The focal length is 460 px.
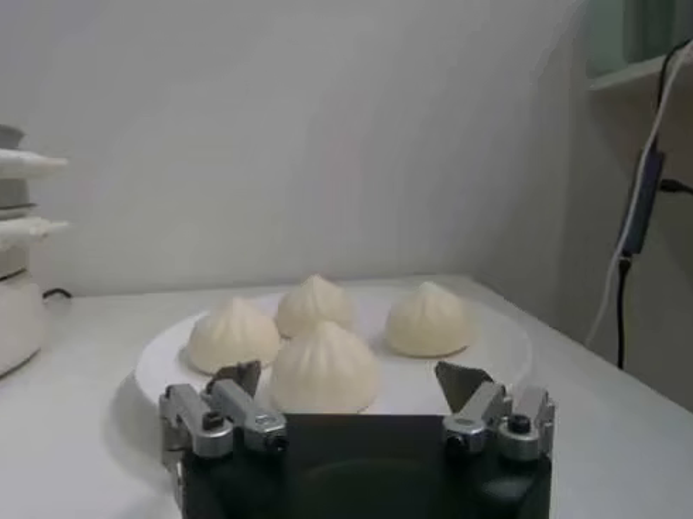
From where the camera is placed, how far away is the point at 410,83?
2.285ft

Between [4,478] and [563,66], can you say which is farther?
[563,66]

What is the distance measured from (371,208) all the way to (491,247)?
213mm

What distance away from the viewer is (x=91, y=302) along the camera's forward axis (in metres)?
0.665

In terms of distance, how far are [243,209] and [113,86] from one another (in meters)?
0.247

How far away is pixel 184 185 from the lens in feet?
2.219

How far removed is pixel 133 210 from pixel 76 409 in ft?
1.244

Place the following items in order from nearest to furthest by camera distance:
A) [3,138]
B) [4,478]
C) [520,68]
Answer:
[4,478] → [3,138] → [520,68]

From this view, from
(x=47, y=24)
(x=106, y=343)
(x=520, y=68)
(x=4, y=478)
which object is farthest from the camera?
(x=520, y=68)

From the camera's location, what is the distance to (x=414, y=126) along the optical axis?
2.327ft

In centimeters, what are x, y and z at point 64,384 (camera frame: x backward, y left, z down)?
(-40.8, 25.8, 11.4)

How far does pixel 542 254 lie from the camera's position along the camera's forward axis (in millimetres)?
785

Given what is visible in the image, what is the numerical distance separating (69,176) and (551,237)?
2.480 feet

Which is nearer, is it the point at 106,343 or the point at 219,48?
the point at 106,343

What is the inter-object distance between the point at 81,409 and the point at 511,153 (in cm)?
67.3

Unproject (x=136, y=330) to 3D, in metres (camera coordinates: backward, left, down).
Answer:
(-0.547, 0.255, 0.086)

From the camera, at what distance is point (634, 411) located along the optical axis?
13.54 inches

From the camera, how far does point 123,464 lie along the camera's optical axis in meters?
0.293

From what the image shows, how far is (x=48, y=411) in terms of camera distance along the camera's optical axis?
363 millimetres

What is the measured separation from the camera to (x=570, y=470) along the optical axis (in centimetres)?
28.0

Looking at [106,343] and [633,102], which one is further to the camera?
[633,102]

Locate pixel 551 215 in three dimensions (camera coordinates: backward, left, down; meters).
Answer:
(-0.772, -0.336, -0.073)

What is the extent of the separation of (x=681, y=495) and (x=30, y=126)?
794 mm
